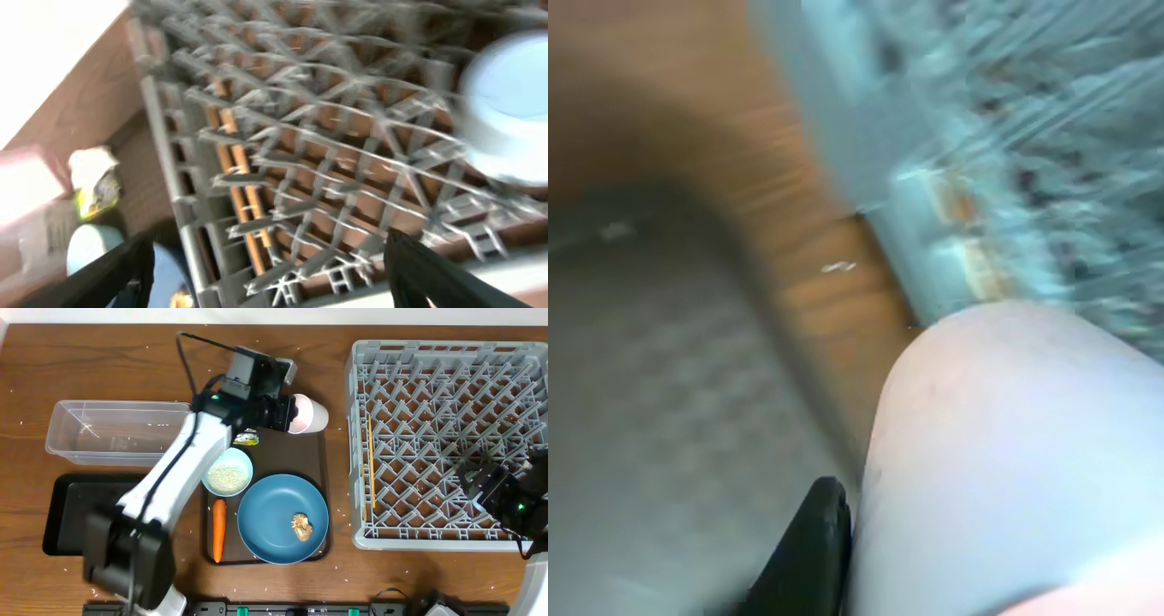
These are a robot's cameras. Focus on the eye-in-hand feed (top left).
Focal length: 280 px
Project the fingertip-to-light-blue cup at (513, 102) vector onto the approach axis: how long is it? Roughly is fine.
Roughly 66 millimeters.
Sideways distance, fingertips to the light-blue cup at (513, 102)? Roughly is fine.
Right by 122 millimeters.
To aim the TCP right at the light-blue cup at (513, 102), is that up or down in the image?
Up.
